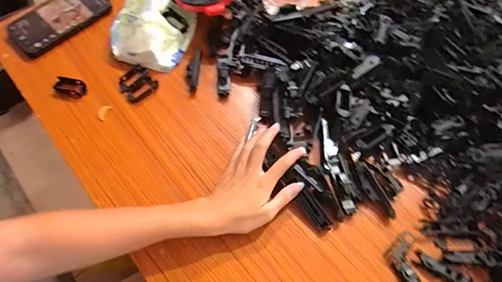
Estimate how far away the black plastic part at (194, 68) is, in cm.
51.8
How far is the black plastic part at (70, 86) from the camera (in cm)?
51.3
